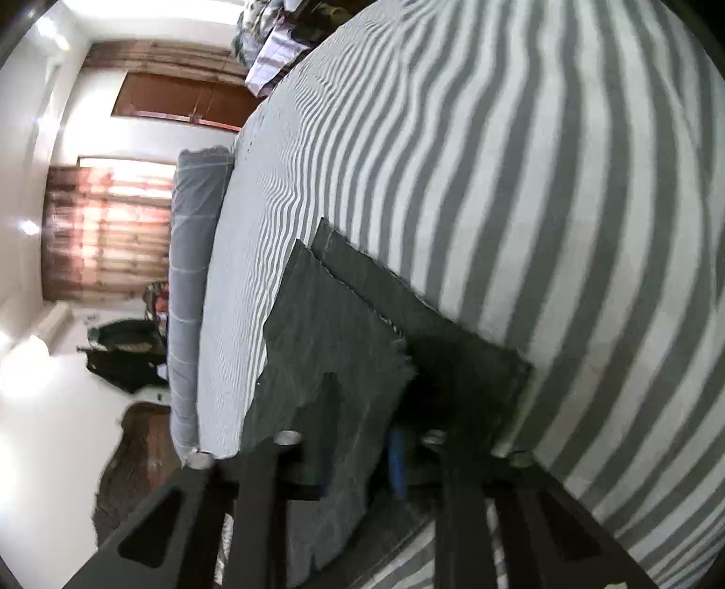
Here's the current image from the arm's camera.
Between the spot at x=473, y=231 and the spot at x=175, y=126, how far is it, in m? 3.635 m
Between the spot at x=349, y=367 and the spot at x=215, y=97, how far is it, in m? 3.663 m
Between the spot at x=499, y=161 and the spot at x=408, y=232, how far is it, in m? 0.043 m
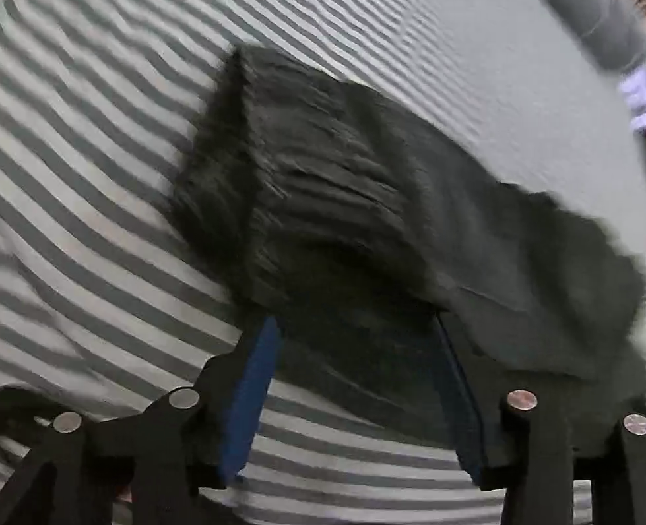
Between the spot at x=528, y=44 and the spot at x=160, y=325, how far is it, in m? 0.683 m
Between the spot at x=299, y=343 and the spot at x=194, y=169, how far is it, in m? 0.105 m
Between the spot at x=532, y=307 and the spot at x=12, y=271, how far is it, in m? 0.381 m
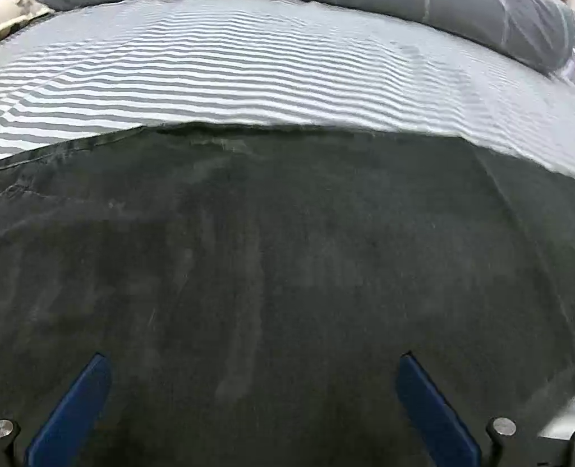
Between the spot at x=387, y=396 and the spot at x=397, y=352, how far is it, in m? 0.023 m
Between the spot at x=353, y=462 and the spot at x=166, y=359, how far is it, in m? 0.091 m
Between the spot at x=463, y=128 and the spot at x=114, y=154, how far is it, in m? 0.318 m
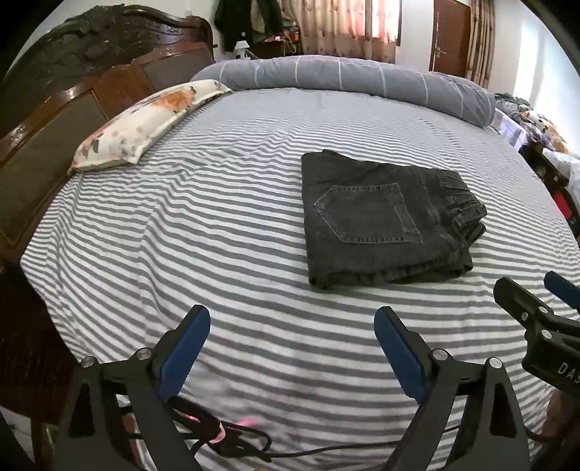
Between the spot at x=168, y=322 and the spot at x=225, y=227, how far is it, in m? 0.154 m
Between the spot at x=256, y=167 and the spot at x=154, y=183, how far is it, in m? 0.221 m
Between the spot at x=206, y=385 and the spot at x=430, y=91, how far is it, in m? 1.183 m
